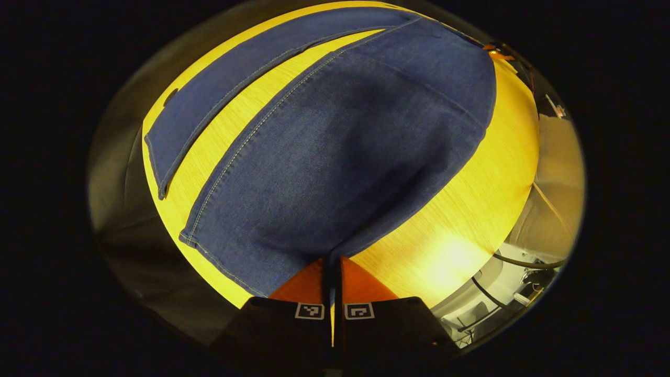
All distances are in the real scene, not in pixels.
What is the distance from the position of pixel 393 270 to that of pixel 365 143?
0.138 m

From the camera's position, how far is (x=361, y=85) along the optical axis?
13.5cm

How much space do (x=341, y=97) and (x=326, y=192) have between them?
0.340 ft

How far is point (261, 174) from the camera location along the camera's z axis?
143 mm

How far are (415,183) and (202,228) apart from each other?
233 mm

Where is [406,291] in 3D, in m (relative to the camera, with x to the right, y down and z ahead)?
(0.077, 0.122, 0.138)

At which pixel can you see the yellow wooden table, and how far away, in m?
[471, 199], 0.132 m

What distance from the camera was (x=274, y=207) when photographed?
0.465 feet

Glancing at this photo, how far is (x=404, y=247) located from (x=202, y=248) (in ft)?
0.756

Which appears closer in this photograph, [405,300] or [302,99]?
[405,300]

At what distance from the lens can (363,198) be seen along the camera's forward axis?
13.7 centimetres

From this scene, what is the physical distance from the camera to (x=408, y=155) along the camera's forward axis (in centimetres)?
13.3

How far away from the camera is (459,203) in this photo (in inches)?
5.25

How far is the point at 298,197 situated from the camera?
140 millimetres

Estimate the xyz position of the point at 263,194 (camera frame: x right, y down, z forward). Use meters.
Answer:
(-0.065, 0.003, 0.143)

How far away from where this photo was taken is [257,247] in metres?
0.143
